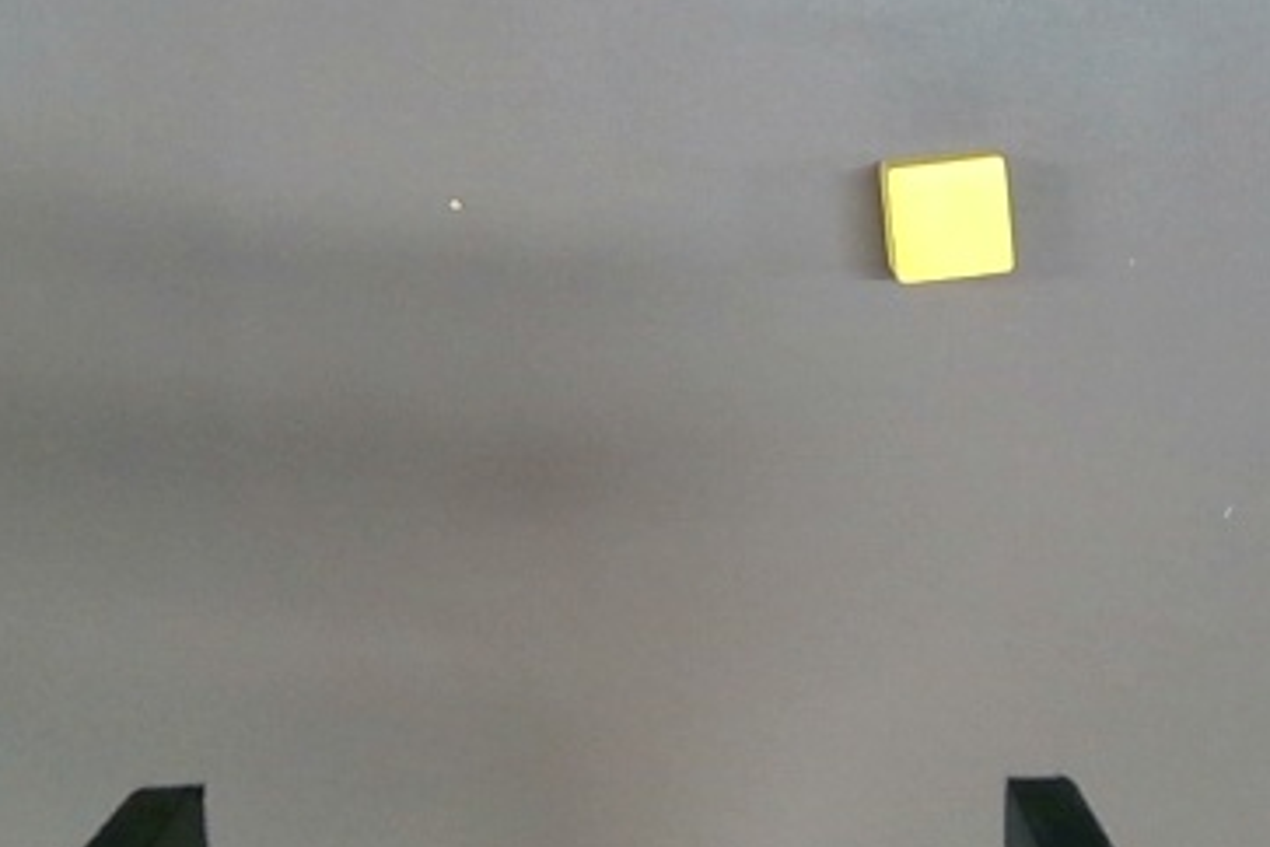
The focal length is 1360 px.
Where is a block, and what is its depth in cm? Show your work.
Pixel: (949, 215)
Edge pixels: (884, 225), (1012, 213)
Span in the image = sqrt((1012 - 884)**2 + (225 - 213)**2) = 129 px
Actual span ~ 5.4 cm
Distance from the camera = focal length * actual span / span in the image = 1360 * 5.4 / 129 = 56.9 cm
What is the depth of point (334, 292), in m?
0.642
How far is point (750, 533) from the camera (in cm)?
65.5
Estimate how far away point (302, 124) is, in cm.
62.7
